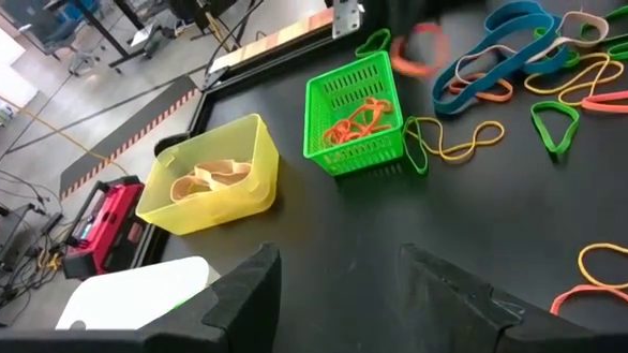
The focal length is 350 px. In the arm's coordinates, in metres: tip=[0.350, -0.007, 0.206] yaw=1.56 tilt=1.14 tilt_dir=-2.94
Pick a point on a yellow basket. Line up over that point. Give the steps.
Yellow basket: pixel (239, 143)
Going straight down, the gripper lands: below the picture
Error right in the picture ≈ -0.195 m
Error up in the picture ≈ 0.338 m
Picture right, in the arm's axes = (cos(yaw), sin(yaw)) = (cos(1.56), sin(1.56)) = (0.011, 1.000)
Picture up, in the arm's axes = (-sin(yaw), cos(yaw)) = (-1.000, 0.011)
Move = error right × picture right + error up × picture up = -0.195 × (0.011, 1.000) + 0.338 × (-1.000, 0.011) = (-0.340, -0.191) m
New position = tip + move = (0.350, -0.007) + (-0.340, -0.191) = (0.010, -0.198) m
Length of the move = √((-0.340)² + (-0.191)²) = 0.390 m
Lined up before the move (within 0.02 m)? 0.390 ≥ 0.02, so no
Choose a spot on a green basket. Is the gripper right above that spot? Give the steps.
Green basket: pixel (338, 91)
Going straight down, the gripper lands: below the picture
Error right in the picture ≈ -0.040 m
Error up in the picture ≈ 0.373 m
Picture right, in the arm's axes = (cos(yaw), sin(yaw)) = (cos(1.56), sin(1.56)) = (0.011, 1.000)
Picture up, in the arm's axes = (-sin(yaw), cos(yaw)) = (-1.000, 0.011)
Move = error right × picture right + error up × picture up = -0.040 × (0.011, 1.000) + 0.373 × (-1.000, 0.011) = (-0.373, -0.036) m
New position = tip + move = (0.350, -0.007) + (-0.373, -0.036) = (-0.023, -0.043) m
Length of the move = √((-0.373)² + (-0.036)²) = 0.375 m
Lined up (within 0.02 m)? 0.375 ≥ 0.02, so no
